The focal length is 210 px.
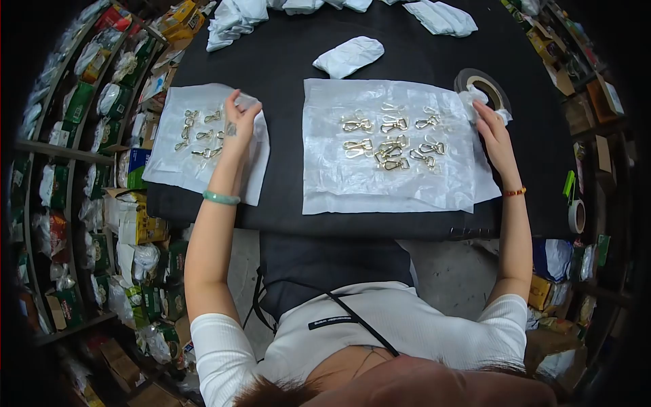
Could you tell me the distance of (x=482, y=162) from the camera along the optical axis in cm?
29.6

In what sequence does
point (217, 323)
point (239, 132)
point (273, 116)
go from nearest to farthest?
1. point (217, 323)
2. point (239, 132)
3. point (273, 116)

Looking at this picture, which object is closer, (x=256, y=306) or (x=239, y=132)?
(x=239, y=132)

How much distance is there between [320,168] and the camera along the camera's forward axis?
0.314 m

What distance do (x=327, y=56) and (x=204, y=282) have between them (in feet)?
1.450

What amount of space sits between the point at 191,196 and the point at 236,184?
0.157m

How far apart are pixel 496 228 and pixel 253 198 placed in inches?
18.28

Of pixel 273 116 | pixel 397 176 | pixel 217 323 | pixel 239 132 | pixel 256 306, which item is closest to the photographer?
pixel 217 323

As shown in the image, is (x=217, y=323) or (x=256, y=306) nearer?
(x=217, y=323)

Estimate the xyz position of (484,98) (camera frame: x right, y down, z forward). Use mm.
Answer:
(300, -214, 259)

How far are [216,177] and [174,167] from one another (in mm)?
194

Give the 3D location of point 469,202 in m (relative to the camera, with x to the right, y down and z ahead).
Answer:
(0.229, -0.016, 0.274)

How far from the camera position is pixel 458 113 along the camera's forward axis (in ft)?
0.952

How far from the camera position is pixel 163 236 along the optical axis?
897mm

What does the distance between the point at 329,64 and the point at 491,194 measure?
0.356 metres

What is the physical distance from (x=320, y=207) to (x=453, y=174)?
23.4cm

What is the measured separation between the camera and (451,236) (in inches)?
12.44

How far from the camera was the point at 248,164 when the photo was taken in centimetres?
34.5

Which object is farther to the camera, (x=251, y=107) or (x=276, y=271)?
(x=276, y=271)

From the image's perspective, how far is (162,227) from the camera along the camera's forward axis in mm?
884

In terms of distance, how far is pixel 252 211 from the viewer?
1.147 feet

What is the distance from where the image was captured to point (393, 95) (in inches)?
11.89

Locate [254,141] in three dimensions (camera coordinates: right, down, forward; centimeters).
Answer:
(-12.6, -12.7, 34.2)
